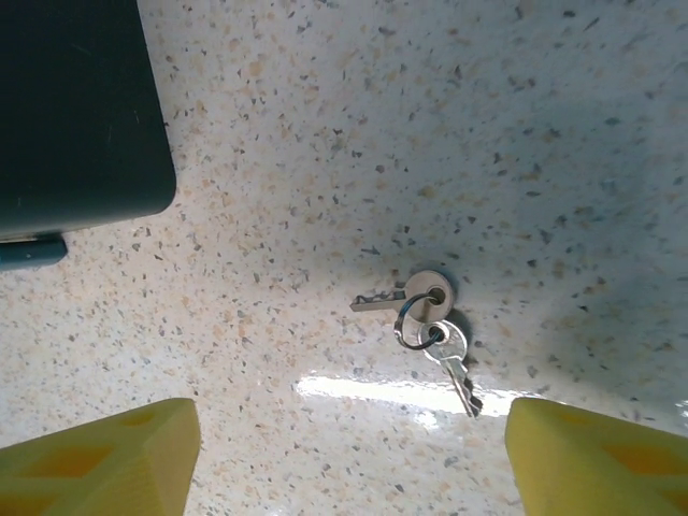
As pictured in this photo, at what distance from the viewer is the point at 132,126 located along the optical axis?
0.425 feet

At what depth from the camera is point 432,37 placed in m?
0.100

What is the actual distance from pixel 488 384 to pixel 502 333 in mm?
15

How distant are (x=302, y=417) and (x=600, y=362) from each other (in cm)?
9.2

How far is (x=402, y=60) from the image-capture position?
0.104 metres

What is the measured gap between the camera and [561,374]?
0.341ft

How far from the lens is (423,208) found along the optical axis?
11.0 centimetres

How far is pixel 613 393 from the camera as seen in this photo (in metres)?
0.100

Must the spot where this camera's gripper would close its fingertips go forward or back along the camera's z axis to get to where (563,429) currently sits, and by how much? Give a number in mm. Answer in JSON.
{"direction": "back", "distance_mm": 20}

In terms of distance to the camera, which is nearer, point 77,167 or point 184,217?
point 77,167

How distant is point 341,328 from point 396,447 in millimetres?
41

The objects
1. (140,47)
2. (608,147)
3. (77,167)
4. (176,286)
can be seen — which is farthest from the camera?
(176,286)

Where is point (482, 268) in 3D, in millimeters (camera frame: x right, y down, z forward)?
(35, 1, 107)

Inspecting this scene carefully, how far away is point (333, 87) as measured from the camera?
0.371 ft

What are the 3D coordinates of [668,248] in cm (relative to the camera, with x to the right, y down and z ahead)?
(6.9, -0.3, 8.9)

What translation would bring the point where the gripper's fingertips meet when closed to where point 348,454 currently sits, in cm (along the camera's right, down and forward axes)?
(0.0, 2.9, 4.5)

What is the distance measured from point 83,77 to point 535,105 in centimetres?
11.9

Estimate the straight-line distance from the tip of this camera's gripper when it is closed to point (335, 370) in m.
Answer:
0.040

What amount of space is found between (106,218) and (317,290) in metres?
0.068

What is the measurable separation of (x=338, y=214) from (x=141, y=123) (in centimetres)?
7.1

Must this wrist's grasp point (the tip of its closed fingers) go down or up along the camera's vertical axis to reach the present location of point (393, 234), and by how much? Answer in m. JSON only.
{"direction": "up", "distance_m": 0.042}

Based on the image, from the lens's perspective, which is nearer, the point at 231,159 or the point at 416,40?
the point at 416,40

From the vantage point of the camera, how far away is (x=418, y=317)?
0.383ft

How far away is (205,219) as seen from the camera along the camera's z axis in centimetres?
14.3

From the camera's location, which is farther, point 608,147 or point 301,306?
point 301,306

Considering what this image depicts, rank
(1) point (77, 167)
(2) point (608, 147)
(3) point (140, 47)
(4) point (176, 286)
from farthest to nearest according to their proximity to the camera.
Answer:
(4) point (176, 286) > (3) point (140, 47) > (1) point (77, 167) > (2) point (608, 147)

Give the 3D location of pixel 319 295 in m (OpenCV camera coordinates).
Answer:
(-0.008, 0.010, 0.129)
